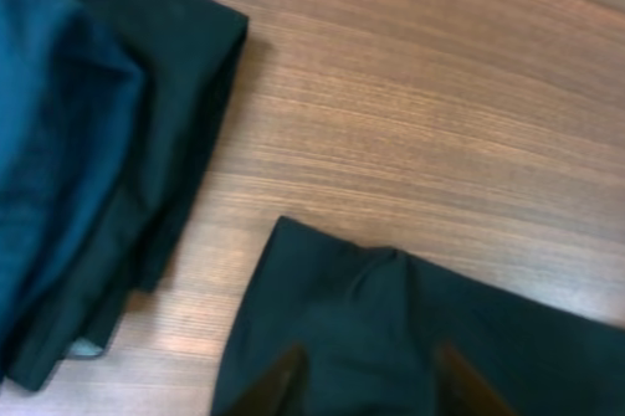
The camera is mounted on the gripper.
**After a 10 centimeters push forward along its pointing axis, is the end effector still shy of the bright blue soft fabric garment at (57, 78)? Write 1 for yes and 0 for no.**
1

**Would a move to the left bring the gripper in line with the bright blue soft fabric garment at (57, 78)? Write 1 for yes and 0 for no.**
1

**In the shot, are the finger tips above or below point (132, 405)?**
In the shot, the finger tips are above point (132, 405).

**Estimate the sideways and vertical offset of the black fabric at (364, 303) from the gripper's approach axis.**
You'd move 0.5 centimeters left and 12.6 centimeters down.

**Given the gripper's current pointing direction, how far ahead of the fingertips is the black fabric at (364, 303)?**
18.1 centimeters or so.

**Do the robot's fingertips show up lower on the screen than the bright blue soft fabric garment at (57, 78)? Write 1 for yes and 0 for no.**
1.

